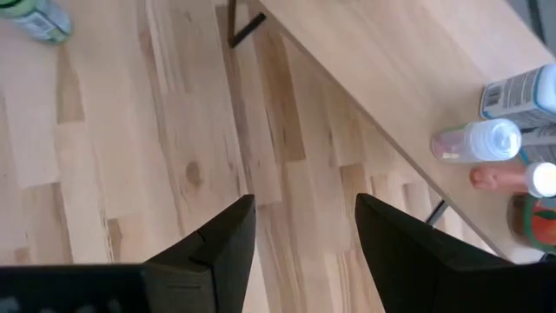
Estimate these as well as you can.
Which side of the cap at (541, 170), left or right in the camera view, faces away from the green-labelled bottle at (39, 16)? Right.
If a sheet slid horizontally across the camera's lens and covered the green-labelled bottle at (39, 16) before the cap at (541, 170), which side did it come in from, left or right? Left.
